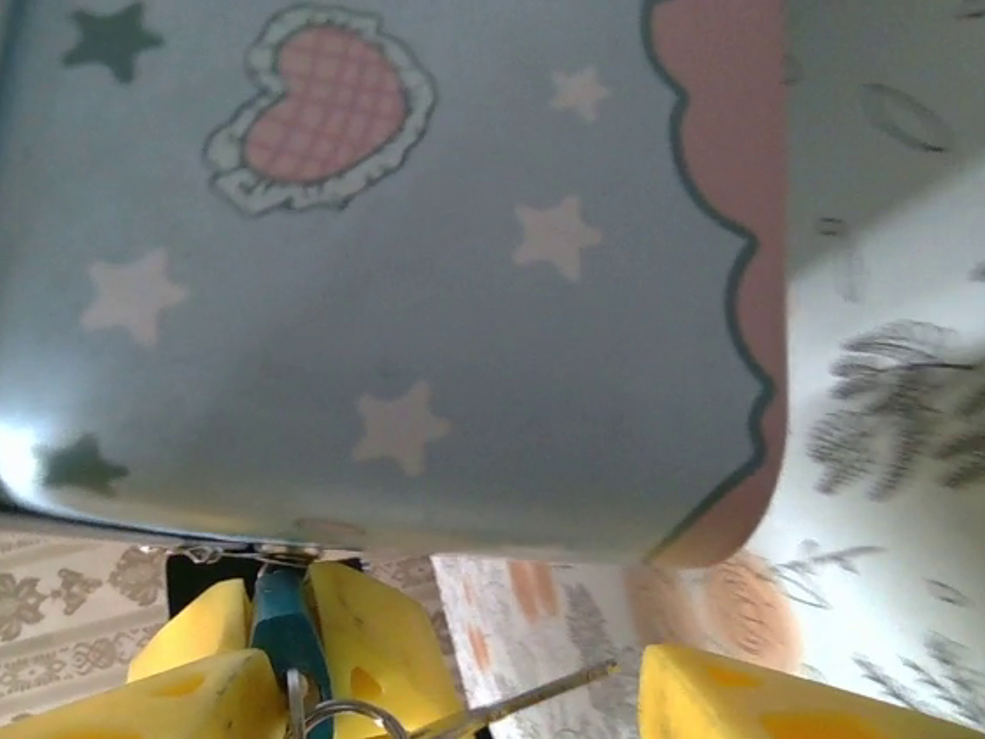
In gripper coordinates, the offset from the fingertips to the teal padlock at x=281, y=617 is 2.4 cm left, 0.5 cm up and 0.7 cm forward.
